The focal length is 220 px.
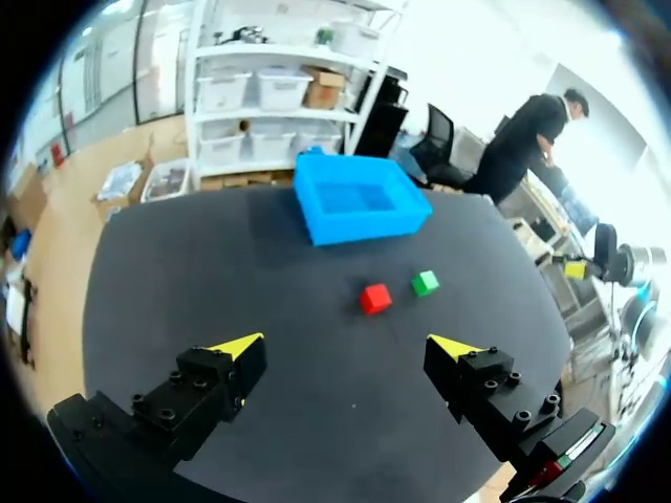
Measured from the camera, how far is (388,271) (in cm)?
36.6

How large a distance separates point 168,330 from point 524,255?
3.062 feet

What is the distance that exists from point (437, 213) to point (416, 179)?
149.5cm

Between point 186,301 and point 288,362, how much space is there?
6.24 inches

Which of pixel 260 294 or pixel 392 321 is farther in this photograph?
pixel 392 321

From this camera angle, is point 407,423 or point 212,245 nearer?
point 407,423

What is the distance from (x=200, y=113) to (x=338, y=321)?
132.8 cm

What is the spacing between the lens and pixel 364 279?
344 mm

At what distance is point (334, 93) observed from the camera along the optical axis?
1095mm

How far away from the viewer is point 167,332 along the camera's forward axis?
19.9cm

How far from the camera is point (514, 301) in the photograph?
42.8cm

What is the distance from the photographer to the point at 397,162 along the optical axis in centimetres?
187.2

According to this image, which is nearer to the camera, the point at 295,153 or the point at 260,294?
the point at 260,294

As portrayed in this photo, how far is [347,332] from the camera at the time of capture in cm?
28.5

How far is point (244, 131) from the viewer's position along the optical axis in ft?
3.57

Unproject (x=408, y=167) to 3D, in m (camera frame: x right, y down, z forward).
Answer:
(0.599, -0.846, 1.917)

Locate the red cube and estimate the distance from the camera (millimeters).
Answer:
(376,299), 295 millimeters

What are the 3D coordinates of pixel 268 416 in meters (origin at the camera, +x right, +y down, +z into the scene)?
(-0.088, 0.184, 0.195)
